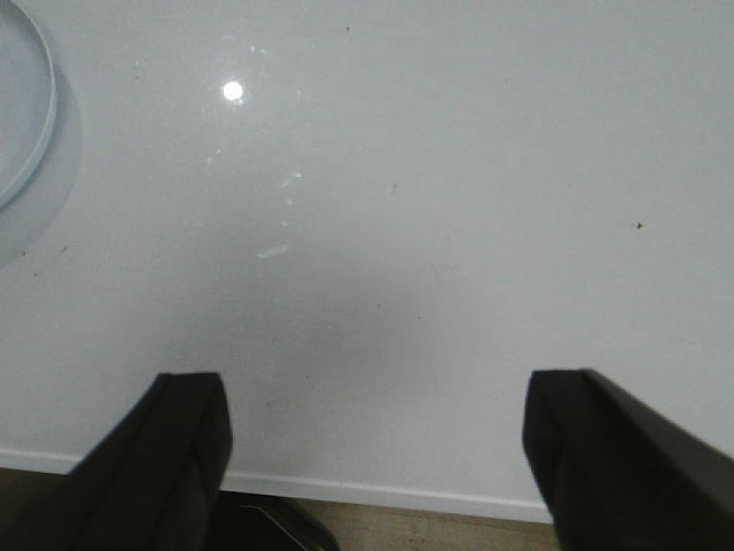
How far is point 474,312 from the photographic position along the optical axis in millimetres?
331

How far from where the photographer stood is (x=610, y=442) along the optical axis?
0.281ft

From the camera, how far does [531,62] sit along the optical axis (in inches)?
14.84

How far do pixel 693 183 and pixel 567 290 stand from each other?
110mm

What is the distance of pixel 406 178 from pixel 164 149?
152 millimetres

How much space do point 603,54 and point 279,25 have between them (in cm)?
21.7

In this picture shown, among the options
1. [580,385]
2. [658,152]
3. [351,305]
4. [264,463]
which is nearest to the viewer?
[580,385]

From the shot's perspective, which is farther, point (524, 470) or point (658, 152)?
point (658, 152)

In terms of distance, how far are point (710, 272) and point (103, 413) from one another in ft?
1.180

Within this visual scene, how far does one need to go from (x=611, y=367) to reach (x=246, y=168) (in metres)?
0.247

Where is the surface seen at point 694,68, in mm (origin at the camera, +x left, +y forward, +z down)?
(-220, 379, -129)

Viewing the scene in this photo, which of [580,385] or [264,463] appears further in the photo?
[264,463]

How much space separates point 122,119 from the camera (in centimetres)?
35.9

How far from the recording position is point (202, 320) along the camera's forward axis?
1.072 ft

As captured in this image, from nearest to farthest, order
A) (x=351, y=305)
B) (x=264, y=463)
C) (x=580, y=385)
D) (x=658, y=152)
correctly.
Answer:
1. (x=580, y=385)
2. (x=264, y=463)
3. (x=351, y=305)
4. (x=658, y=152)

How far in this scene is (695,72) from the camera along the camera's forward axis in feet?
1.240

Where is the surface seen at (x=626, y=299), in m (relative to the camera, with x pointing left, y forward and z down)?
(-0.156, 0.336, 0.022)

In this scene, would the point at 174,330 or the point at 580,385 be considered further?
the point at 174,330

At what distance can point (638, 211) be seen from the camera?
1.152ft

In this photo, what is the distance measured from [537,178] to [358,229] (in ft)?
0.385

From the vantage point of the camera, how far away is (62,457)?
305 millimetres

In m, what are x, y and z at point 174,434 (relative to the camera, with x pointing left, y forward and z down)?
(0.029, 0.088, 0.027)

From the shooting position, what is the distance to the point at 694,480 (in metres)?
0.073
